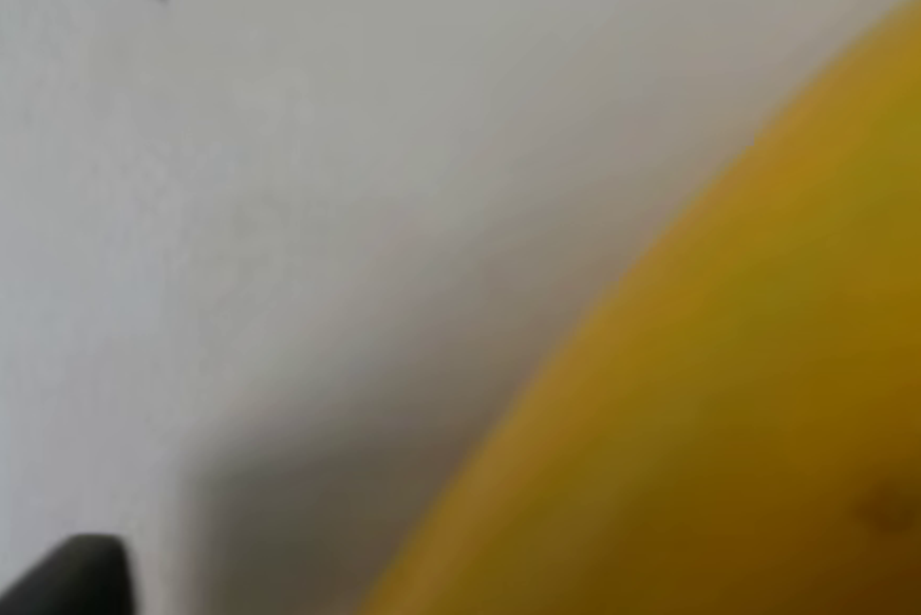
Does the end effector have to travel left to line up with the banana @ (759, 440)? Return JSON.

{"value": false}

